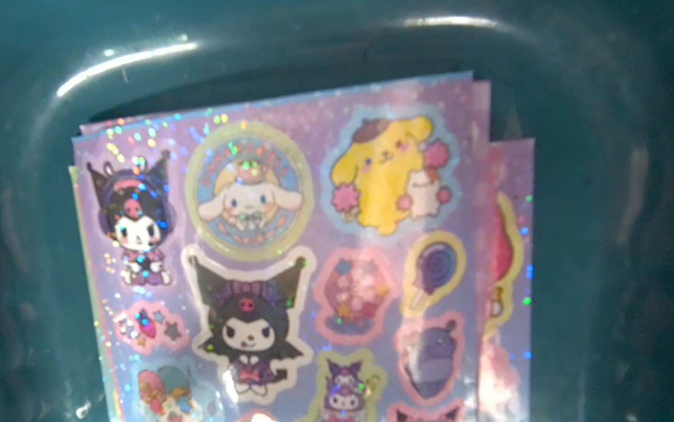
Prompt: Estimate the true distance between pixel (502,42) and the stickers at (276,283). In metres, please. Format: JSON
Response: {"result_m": 0.063}

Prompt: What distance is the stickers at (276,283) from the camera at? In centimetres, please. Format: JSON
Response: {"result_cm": 8.5}

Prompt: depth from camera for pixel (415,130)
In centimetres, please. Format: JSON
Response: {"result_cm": 8.3}

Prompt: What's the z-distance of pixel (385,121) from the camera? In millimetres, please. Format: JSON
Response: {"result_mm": 82}

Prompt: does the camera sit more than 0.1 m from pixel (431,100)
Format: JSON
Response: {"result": false}

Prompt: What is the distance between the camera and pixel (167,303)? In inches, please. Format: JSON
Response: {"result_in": 3.4}

